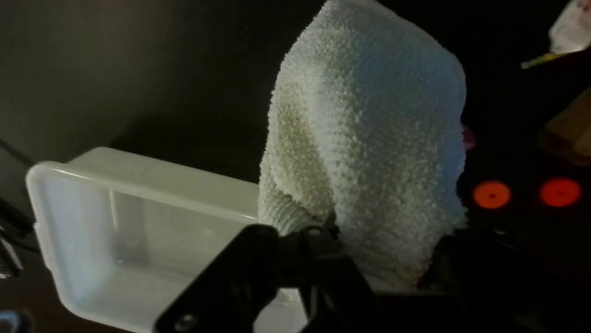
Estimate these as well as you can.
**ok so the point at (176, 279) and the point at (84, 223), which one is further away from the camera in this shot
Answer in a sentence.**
That would be the point at (176, 279).

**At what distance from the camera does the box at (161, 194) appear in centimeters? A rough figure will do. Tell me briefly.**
Estimated at 35 cm.

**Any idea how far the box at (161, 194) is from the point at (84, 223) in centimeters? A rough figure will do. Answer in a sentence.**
I get 20 cm.

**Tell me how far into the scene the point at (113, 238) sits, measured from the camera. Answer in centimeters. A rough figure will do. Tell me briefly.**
54 cm, roughly.

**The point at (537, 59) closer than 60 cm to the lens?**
yes

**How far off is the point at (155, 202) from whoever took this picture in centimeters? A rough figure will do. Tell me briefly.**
Around 50 cm.

